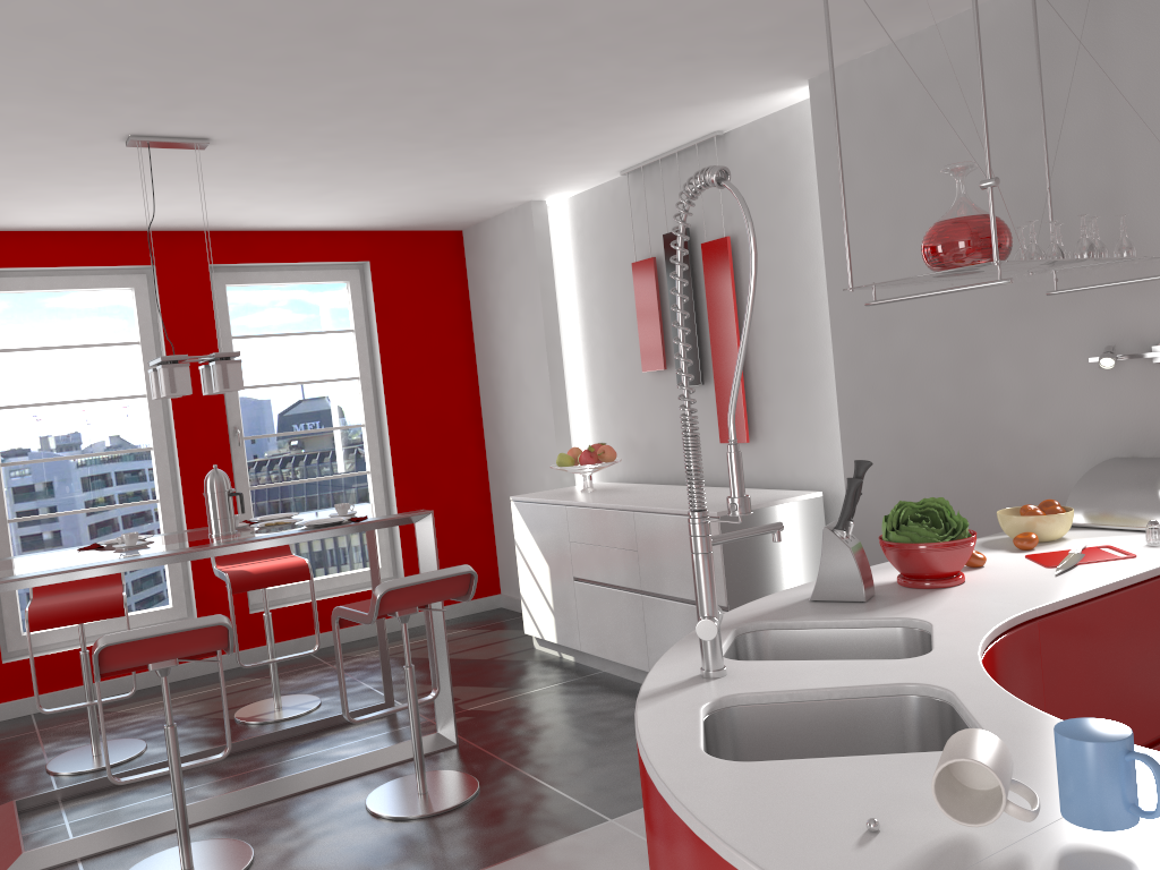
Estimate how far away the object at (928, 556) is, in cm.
246.7
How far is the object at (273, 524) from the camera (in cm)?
420.0
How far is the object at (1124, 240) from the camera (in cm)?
281.3
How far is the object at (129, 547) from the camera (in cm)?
396.6
